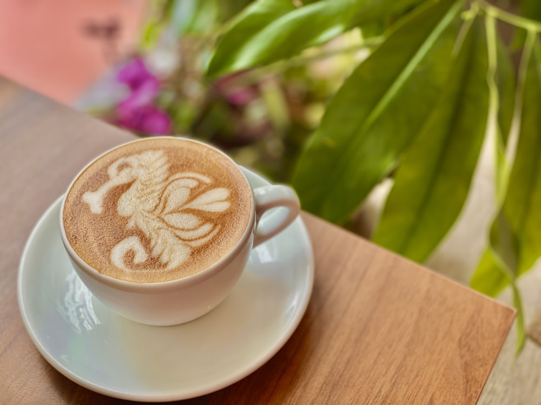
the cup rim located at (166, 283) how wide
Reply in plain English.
0.088 m or so.
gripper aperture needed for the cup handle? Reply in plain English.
My estimate is 0.023 m.
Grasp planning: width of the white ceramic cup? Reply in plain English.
Somewhere near 0.090 m.
